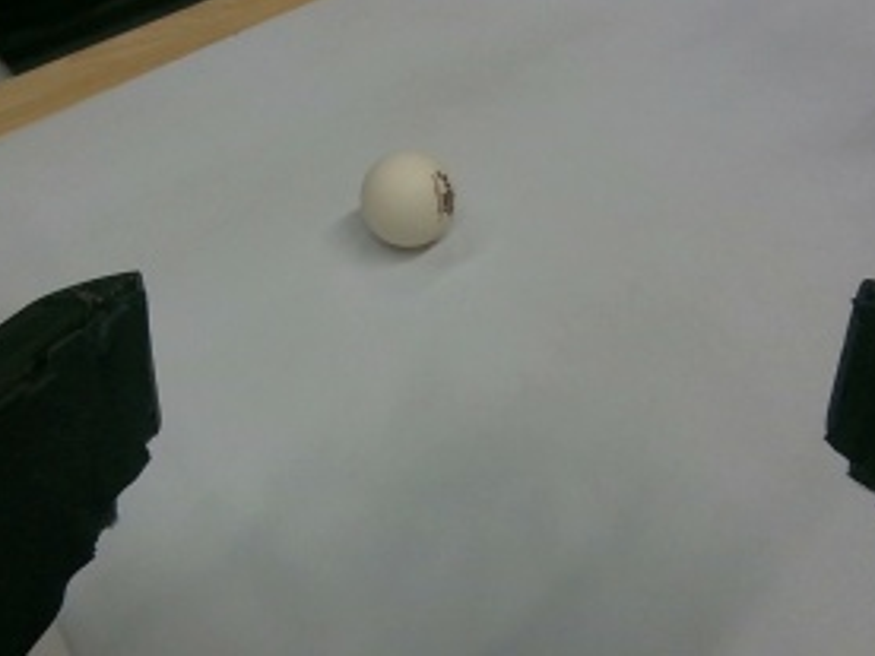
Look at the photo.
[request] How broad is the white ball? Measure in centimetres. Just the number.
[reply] 3.7
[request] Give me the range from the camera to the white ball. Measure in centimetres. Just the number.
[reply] 27.3
